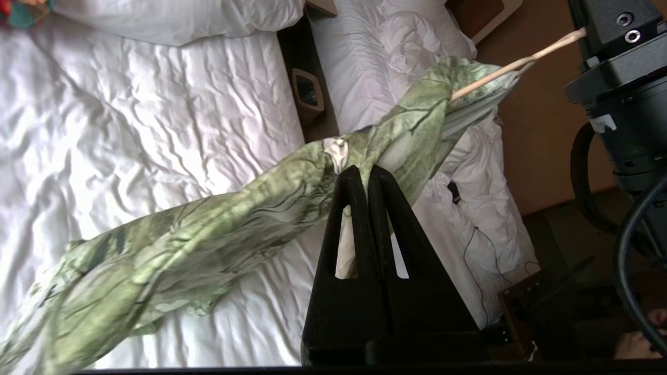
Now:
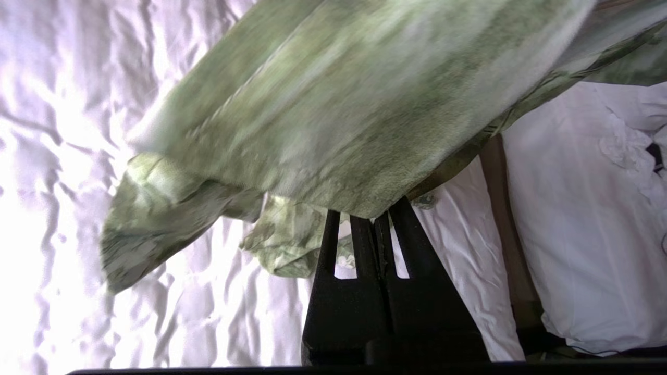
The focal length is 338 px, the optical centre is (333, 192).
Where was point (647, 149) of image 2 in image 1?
[447, 186]
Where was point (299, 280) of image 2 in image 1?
[145, 337]
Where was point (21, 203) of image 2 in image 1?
out of view
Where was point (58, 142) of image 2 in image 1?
out of view
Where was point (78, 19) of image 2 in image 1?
out of view
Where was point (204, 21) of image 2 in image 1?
[31, 85]
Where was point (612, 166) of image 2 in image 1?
[427, 200]
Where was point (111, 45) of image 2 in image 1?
out of view
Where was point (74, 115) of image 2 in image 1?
out of view
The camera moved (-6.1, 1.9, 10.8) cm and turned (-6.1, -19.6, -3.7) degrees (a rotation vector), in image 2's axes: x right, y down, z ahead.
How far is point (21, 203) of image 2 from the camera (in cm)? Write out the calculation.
Match in image 1: out of view, so can't triangulate
Depth ~ 42.2 cm
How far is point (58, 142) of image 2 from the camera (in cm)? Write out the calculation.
Match in image 1: out of view, so can't triangulate
Depth ~ 45.8 cm
